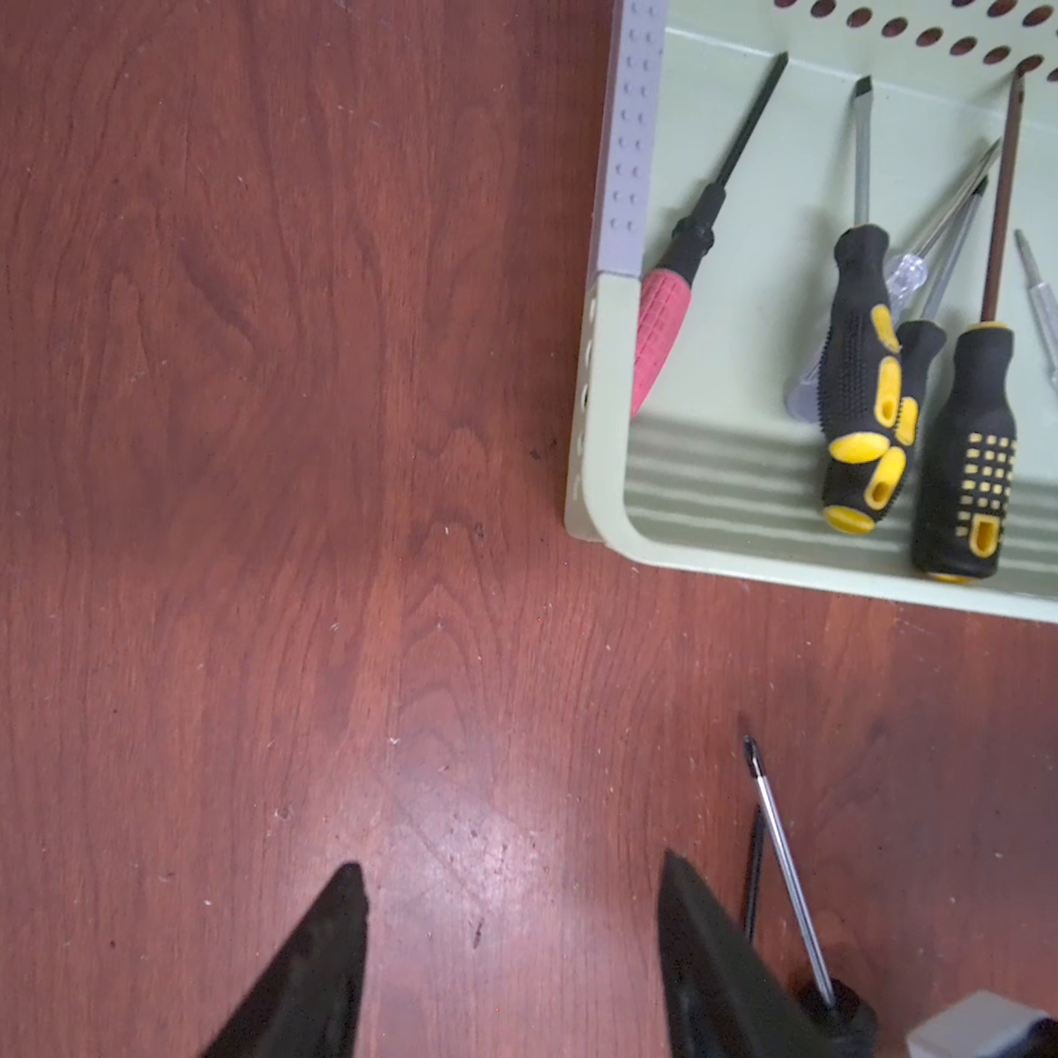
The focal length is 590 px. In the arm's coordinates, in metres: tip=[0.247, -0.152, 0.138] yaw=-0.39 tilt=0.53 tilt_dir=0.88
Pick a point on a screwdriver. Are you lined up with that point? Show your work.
Screwdriver: at (663, 310)
Spot straight below the gripper: (462, 696)
Gap right in the image ≈ 0.069 m
Gap up in the image ≈ 0.131 m
Image right, in the arm's axes = (cos(yaw), sin(yaw)) = (cos(-0.39), sin(-0.39)) = (0.925, -0.380)
Image up, in the arm's axes = (-sin(yaw), cos(yaw)) = (0.380, 0.925)
Move = gap right * image right + gap up * image up = 0.069 * (0.925, -0.380) + 0.131 * (0.380, 0.925) = (0.114, 0.095) m
New position = tip + move = (0.247, -0.152) + (0.114, 0.095) = (0.361, -0.057) m
Distance to move = sqrt(0.114^2 + 0.095^2) = 0.148 m
Lined up (within 0.02 m)? 0.148 >= 0.02, so no
